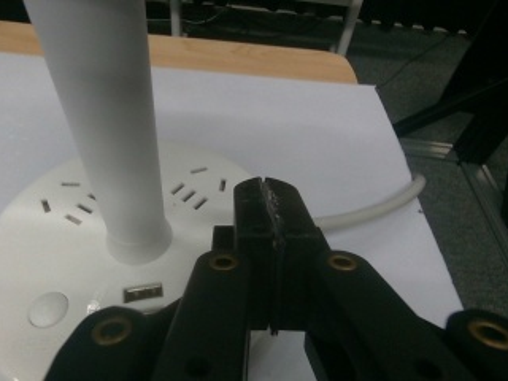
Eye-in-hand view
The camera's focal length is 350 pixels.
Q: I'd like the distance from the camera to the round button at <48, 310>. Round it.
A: about 11 centimetres
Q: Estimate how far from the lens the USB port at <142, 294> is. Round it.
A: about 12 centimetres
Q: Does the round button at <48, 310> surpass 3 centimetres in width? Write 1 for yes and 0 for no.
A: 0
